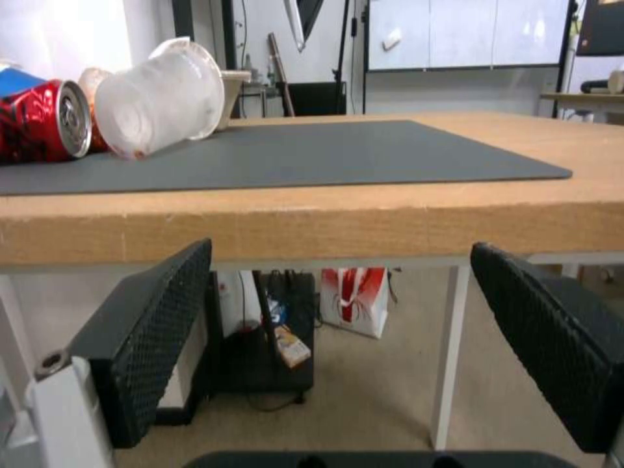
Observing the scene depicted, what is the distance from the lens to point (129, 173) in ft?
0.744

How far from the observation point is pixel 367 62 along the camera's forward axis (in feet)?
7.842

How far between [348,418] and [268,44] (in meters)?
2.301

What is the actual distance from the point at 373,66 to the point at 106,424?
2580 mm

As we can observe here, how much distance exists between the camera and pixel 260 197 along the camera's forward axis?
0.161m

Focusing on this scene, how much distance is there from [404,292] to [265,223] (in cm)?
164.4

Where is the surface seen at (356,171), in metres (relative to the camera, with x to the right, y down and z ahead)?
(0.027, -0.030, 0.199)

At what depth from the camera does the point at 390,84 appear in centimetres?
275.6

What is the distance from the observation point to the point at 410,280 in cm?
179.9

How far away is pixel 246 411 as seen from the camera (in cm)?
106.5

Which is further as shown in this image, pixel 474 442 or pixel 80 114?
pixel 474 442

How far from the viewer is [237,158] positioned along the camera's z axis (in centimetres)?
25.8

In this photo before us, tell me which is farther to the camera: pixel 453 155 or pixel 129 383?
pixel 453 155

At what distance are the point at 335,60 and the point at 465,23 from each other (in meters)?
0.984

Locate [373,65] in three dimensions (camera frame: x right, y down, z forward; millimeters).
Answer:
(455, -966, 2396)

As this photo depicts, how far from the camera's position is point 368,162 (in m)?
0.222

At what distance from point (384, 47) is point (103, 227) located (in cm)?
252.9

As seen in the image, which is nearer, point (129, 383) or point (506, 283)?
point (129, 383)

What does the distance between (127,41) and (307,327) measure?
94.4 cm

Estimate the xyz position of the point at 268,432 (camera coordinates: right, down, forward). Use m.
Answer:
(-0.141, 0.466, 0.997)

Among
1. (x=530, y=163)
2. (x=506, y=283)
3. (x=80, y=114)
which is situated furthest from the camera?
(x=80, y=114)

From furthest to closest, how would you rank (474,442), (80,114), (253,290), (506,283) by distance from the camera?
(253,290) > (474,442) > (80,114) > (506,283)

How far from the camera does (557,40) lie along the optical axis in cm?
232.8
